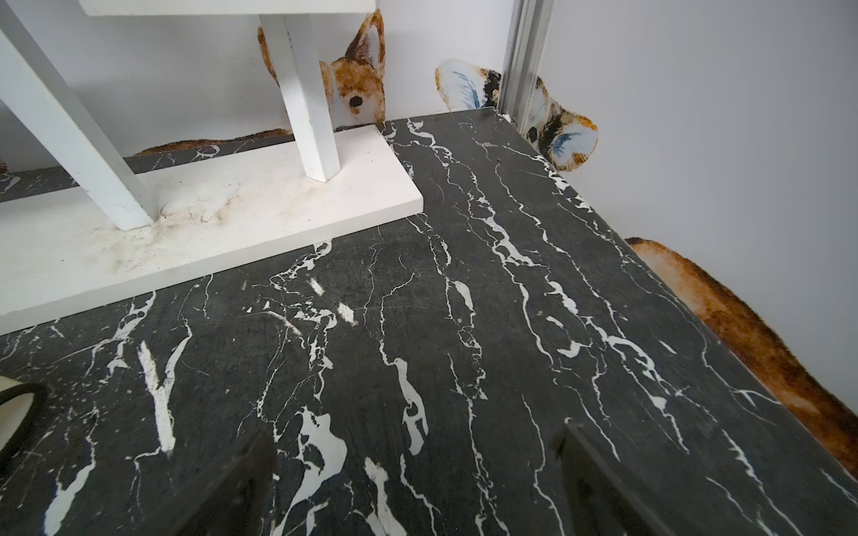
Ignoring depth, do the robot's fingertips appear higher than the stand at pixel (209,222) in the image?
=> No.
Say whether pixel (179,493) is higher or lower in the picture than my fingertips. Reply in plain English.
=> In the picture, pixel (179,493) appears lower than the fingertips.
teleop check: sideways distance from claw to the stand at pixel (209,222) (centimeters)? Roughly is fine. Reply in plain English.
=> With respect to the gripper tips, the lateral displacement of the stand at pixel (209,222) is 18 centimetres to the left.
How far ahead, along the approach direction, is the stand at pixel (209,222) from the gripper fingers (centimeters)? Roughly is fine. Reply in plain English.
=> Projected onto the approach axis, the distance from the fingertips to the stand at pixel (209,222) comes to 18 centimetres.
